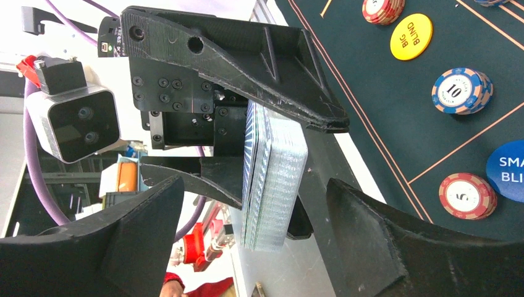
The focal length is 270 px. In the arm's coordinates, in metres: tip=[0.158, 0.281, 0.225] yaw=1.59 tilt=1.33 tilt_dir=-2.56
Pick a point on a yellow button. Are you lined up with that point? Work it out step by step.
Yellow button: pixel (413, 30)
Going straight down, the gripper lands at: (461, 177)
Error right in the image: about -0.044 m
Error up in the image: about 0.160 m
Image right, in the arm's axes = (cos(yaw), sin(yaw)) = (cos(1.59), sin(1.59)) = (-0.019, 1.000)
Image up, in the arm's axes = (-sin(yaw), cos(yaw)) = (-1.000, -0.019)
Move = error right * image right + error up * image up = -0.044 * (-0.019, 1.000) + 0.160 * (-1.000, -0.019) = (-0.159, -0.047) m
Target = tip + move = (0.158, 0.281) + (-0.159, -0.047) = (-0.001, 0.234) m
Length of the move = sqrt((-0.159)^2 + (-0.047)^2) = 0.166 m
Lined up (within 0.02 m)? 0.166 >= 0.02, so no
